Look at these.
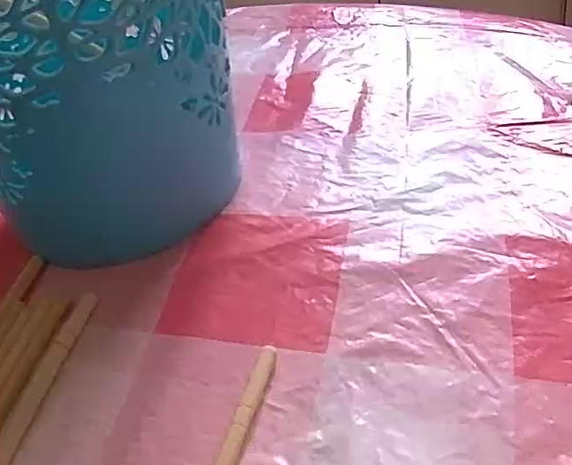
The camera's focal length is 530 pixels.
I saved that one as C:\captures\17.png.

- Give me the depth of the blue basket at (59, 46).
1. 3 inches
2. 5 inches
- 2
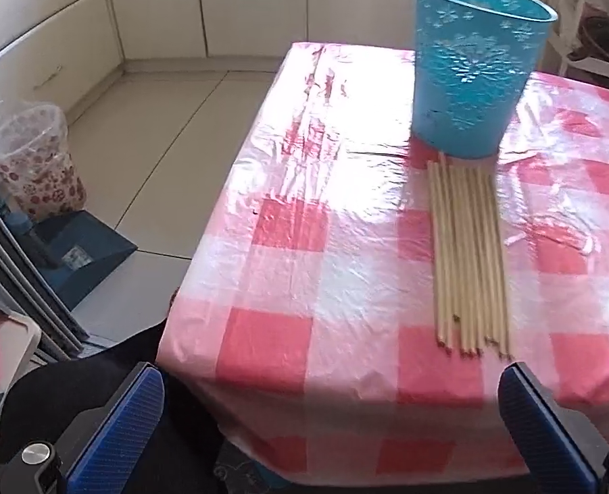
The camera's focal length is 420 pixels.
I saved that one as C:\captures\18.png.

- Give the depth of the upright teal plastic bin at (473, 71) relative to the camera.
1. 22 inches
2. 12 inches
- 2
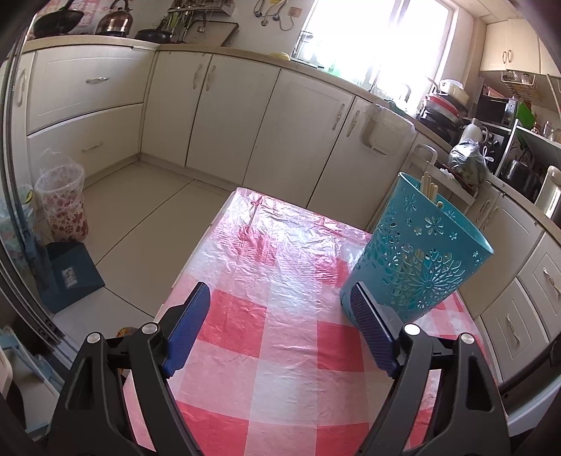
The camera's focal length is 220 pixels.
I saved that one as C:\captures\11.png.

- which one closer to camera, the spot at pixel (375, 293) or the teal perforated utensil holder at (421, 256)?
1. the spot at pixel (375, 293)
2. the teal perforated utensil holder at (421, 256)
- 2
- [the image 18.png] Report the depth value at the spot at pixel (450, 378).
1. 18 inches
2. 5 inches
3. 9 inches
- 3
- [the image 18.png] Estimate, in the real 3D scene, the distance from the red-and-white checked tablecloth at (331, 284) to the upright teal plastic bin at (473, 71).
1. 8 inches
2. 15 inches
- 1
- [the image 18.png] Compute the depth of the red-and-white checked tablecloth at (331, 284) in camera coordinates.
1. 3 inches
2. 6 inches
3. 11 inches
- 3
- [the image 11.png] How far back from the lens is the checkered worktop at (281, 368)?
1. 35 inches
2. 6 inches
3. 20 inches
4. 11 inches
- 2
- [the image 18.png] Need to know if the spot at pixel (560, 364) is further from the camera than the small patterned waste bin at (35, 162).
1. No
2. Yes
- 1
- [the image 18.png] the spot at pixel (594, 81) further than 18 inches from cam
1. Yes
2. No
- 1
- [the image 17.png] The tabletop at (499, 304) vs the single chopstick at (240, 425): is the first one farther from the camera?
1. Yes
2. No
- 1
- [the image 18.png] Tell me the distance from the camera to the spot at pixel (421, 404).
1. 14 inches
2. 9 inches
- 2
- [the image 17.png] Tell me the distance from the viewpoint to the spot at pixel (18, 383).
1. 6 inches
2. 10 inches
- 1
